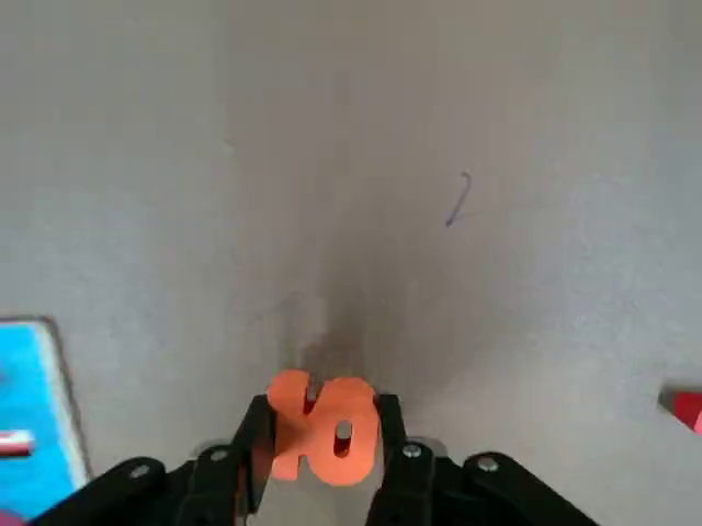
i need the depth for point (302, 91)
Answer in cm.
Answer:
15.1
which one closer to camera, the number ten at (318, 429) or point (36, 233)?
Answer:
number ten at (318, 429)
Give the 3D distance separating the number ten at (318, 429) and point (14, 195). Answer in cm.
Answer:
14.5
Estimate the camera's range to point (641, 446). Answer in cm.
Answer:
17.5
